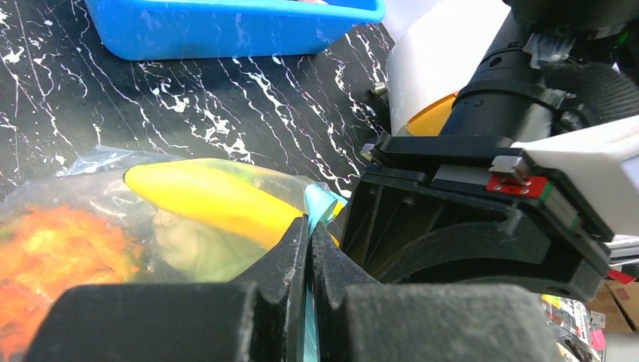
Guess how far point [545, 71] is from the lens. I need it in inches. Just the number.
5.6

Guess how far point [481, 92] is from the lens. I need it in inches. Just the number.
6.0

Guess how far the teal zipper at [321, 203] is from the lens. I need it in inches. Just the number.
5.6

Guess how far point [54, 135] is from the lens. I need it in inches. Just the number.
11.9

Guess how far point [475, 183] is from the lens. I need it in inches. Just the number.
4.9

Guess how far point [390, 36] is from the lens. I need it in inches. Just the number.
28.4

